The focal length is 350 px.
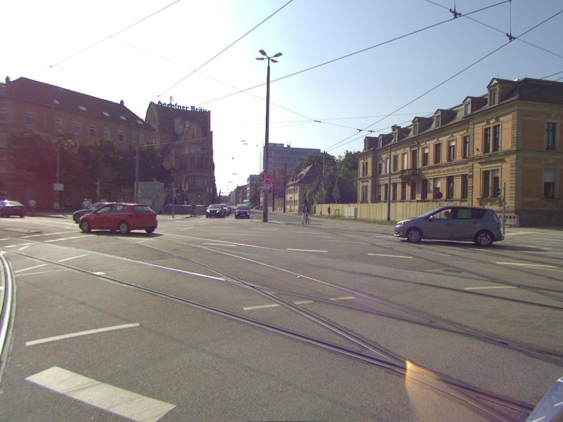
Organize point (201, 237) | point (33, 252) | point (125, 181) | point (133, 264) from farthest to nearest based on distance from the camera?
point (125, 181) → point (201, 237) → point (33, 252) → point (133, 264)

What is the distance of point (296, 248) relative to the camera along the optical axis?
11.6 metres

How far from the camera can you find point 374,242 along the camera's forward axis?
14.4m

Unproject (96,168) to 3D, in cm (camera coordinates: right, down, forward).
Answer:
(-2718, -595, 5202)

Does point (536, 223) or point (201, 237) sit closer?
point (201, 237)

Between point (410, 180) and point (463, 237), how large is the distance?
36.6 meters

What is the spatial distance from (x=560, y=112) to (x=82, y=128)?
64758 millimetres

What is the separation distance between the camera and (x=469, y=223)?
46.6ft

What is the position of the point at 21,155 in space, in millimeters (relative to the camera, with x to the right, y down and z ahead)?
(-32084, -6597, 43768)

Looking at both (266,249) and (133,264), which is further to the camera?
(266,249)

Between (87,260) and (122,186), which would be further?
(122,186)

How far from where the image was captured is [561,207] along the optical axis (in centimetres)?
3099

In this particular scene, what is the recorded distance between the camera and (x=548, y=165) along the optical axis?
3080 cm

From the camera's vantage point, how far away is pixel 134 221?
16.0m

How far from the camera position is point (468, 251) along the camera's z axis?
11700 millimetres

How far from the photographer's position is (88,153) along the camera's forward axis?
5297 cm

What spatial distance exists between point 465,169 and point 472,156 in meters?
2.54

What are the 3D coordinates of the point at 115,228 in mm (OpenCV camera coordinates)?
(-7753, 769, 16527)

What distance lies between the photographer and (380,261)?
9174 mm

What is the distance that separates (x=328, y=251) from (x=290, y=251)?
4.02 ft

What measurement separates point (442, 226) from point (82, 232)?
15856 mm

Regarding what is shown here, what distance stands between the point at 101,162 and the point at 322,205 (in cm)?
4096

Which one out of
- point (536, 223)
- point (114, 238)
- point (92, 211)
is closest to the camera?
point (114, 238)
